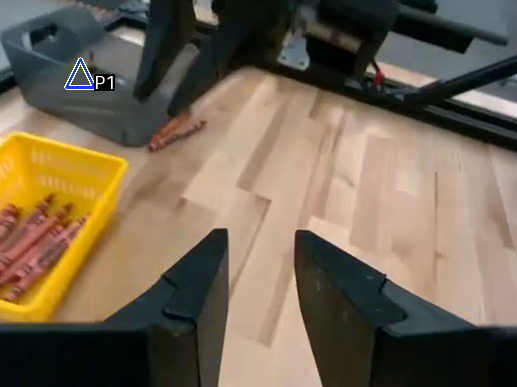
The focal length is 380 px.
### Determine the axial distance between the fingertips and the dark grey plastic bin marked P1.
30.5 centimeters

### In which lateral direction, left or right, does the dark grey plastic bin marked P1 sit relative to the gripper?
left

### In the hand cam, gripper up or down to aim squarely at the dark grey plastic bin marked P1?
up

